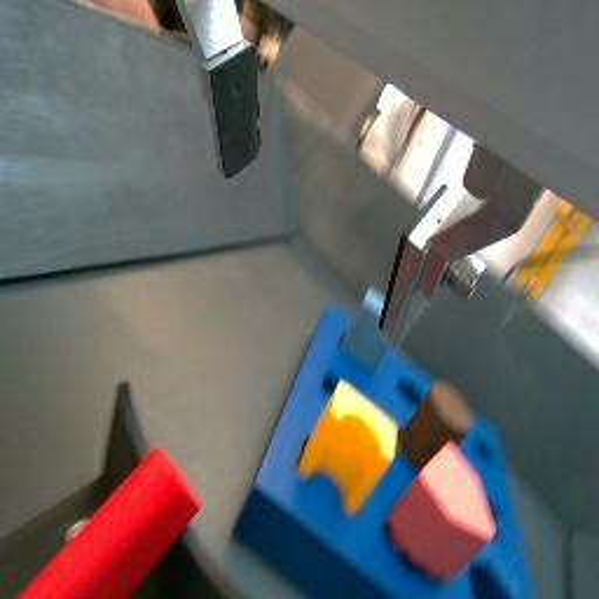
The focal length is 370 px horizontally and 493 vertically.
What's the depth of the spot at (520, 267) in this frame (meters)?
0.524 meters
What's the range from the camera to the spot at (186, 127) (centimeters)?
46.9 centimeters
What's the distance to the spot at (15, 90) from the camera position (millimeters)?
324 millimeters
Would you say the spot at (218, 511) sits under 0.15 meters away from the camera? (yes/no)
no
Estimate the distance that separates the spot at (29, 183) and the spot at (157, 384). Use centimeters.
18.0 centimeters
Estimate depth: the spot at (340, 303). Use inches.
22.2 inches
